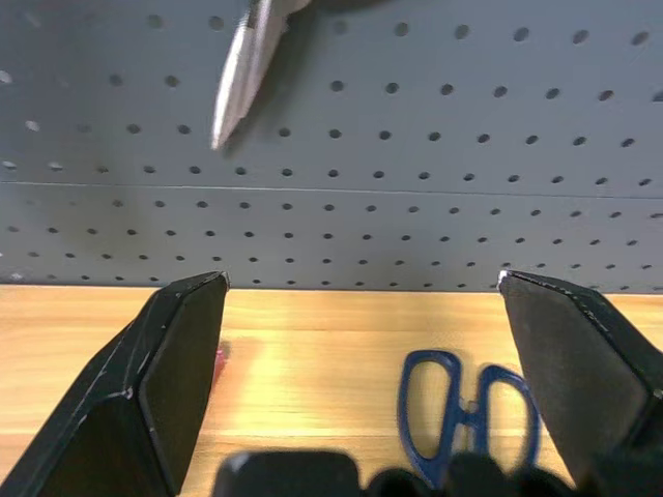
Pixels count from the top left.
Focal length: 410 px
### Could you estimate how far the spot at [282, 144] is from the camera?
Approximately 0.201 m.

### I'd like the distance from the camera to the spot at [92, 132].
Approximately 0.196 m.

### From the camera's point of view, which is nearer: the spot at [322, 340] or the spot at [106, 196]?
The spot at [106, 196].

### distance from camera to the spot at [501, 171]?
Approximately 0.214 m.

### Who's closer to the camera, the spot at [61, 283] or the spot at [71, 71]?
The spot at [71, 71].

